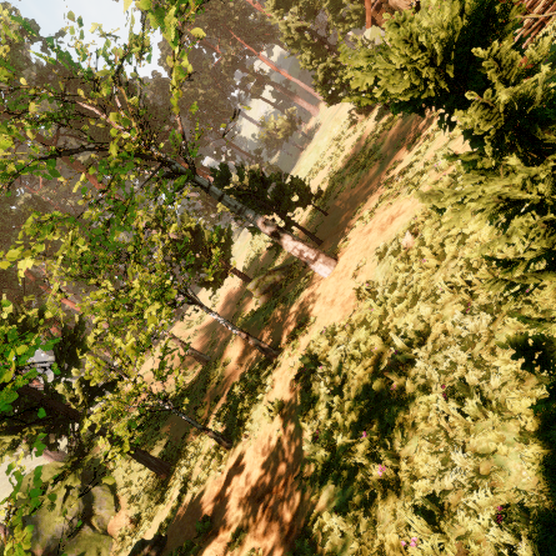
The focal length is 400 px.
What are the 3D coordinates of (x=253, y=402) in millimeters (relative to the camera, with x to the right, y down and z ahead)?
(-889, 4202, 13287)

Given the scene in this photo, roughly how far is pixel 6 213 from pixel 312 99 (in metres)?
58.9

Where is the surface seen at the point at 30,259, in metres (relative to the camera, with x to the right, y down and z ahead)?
(-7.63, -0.57, 11.55)

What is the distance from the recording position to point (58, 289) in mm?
11239

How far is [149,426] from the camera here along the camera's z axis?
826 inches

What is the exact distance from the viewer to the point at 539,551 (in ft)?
11.8

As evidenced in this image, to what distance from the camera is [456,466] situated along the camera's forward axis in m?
4.83

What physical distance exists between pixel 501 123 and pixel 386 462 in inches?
194

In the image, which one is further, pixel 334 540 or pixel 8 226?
pixel 8 226

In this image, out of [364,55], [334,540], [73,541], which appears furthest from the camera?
[73,541]

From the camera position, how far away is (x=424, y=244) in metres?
9.50

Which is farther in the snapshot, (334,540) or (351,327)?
(351,327)

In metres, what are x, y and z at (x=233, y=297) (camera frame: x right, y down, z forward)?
(-3.99, 1.76, 34.02)

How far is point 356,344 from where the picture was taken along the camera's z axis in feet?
31.5

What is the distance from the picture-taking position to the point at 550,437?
428 cm

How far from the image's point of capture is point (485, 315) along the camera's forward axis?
612 centimetres

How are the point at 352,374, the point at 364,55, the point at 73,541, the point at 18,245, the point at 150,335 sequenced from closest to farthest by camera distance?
the point at 364,55 → the point at 352,374 → the point at 150,335 → the point at 73,541 → the point at 18,245

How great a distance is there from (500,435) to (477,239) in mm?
3991

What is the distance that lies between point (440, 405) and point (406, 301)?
3.60 metres

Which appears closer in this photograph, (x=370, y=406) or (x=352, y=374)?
(x=370, y=406)

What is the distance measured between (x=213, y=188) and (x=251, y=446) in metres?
8.46

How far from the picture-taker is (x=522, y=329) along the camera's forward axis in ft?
18.1

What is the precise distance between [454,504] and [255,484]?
6.44m
